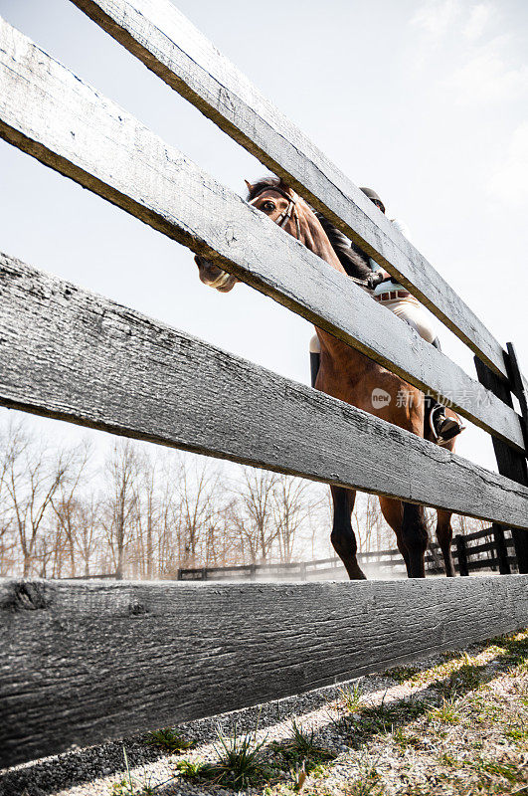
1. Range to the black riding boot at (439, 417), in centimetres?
270.5 cm
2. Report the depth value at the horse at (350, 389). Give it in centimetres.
235.5 cm
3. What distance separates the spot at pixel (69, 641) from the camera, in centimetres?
82.6 cm
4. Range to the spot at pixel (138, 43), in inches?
40.0 in
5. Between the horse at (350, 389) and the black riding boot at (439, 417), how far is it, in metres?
0.621 m
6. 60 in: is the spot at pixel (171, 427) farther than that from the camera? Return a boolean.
false
